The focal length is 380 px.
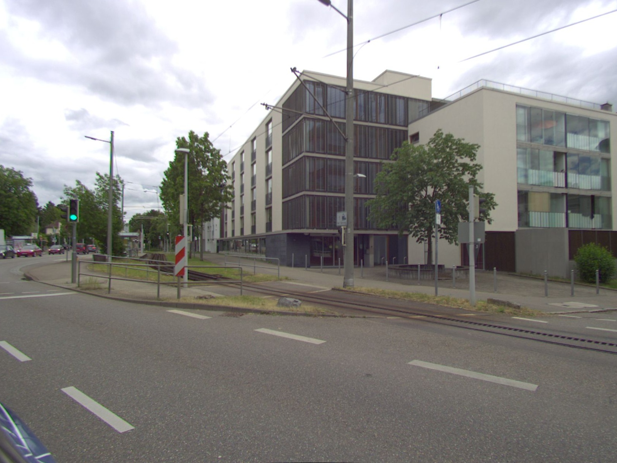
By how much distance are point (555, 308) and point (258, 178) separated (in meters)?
32.7

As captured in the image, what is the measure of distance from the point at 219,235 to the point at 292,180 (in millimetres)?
37266

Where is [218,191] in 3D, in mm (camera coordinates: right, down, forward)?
(-7449, -3221, 31857)

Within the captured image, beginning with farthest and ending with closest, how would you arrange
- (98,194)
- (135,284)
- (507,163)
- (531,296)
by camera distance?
(98,194) → (507,163) → (135,284) → (531,296)

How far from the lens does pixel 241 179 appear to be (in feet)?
164

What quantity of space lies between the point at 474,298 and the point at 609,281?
10842 millimetres

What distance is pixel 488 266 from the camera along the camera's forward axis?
2289 centimetres

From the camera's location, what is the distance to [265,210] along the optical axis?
37.6 m

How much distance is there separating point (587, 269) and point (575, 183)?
38.7ft

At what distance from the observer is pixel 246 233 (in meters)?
45.7

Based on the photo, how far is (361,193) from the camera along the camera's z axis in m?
28.9

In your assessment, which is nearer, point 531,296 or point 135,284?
point 531,296

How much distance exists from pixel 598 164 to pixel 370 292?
24841 millimetres

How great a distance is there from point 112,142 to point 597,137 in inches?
1397

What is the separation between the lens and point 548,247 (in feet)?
63.0

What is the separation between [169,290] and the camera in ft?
40.3

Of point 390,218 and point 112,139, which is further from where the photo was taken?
point 112,139

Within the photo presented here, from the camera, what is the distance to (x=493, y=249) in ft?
73.9

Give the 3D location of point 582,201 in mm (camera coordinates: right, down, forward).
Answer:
(22853, -2421, 31560)

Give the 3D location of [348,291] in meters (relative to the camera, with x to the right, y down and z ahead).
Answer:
(1.35, 1.92, 12.78)

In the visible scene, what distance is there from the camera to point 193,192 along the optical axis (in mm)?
38195

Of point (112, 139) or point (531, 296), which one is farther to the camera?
point (112, 139)

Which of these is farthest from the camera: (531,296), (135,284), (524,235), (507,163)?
(507,163)
